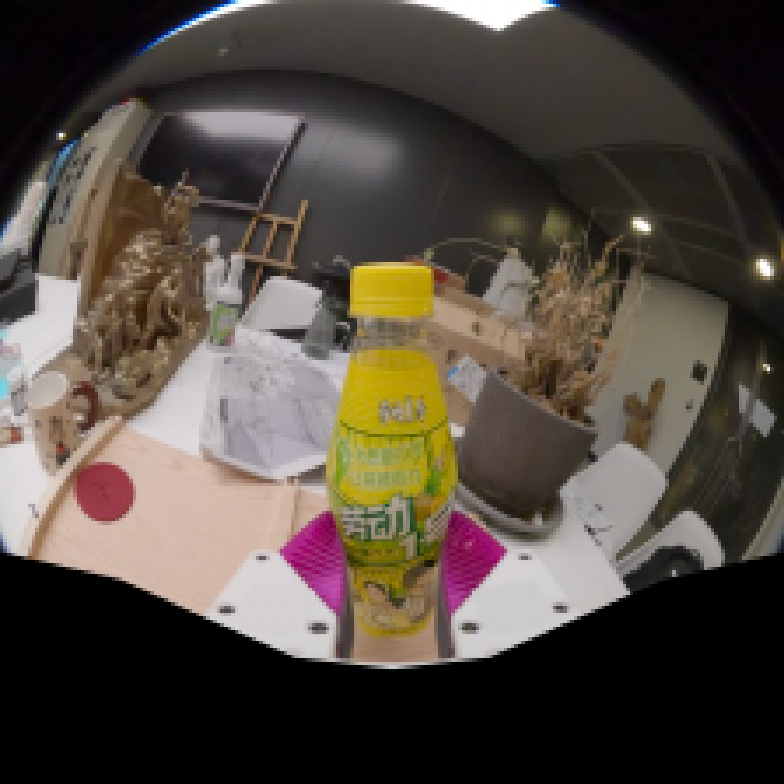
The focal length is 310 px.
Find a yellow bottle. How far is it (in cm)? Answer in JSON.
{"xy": [390, 463], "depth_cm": 10.4}
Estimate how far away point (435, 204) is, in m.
2.129
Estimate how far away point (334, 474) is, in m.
0.113
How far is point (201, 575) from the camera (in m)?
0.200
